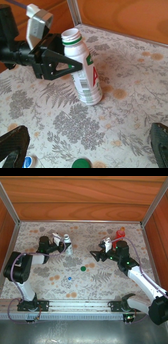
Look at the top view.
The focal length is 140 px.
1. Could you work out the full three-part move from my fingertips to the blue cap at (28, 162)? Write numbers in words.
left: fourteen centimetres / down: twenty-three centimetres / forward: twelve centimetres
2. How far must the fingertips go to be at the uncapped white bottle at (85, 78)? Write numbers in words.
twenty-two centimetres
